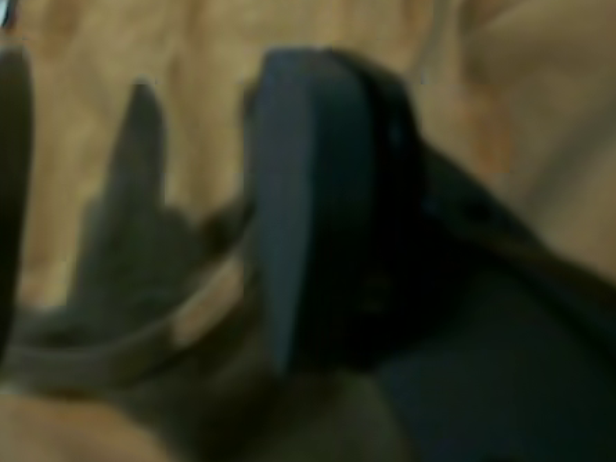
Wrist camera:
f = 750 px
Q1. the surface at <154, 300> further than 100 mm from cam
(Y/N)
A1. Y.

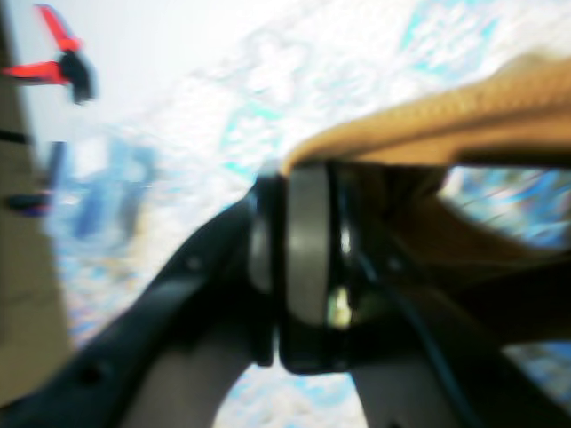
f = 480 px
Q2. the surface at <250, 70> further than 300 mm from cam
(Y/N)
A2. Y.

